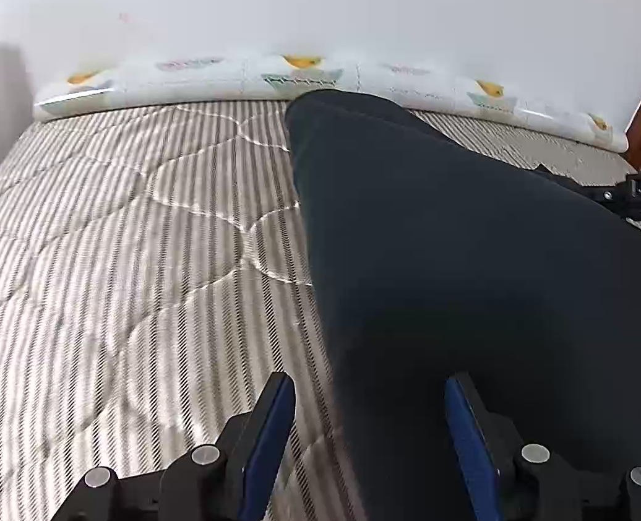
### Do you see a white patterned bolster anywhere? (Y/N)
Y

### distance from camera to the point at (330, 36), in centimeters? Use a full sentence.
The z-distance from the camera to the point at (330, 36) is 38.4 centimetres.

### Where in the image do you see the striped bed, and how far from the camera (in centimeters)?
(127, 276), 20.4 centimetres

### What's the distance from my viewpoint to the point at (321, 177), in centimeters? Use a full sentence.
The distance from the camera to the point at (321, 177) is 20.4 centimetres.

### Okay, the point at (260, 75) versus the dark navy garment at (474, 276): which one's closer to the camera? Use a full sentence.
Of the two, the point at (260, 75) and the dark navy garment at (474, 276), the one nearest the camera is the dark navy garment at (474, 276).

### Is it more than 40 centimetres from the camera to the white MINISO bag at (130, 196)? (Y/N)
I can't answer that: there isn't a white MINISO bag in the photo.

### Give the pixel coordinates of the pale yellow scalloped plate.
I can't see the pale yellow scalloped plate here.

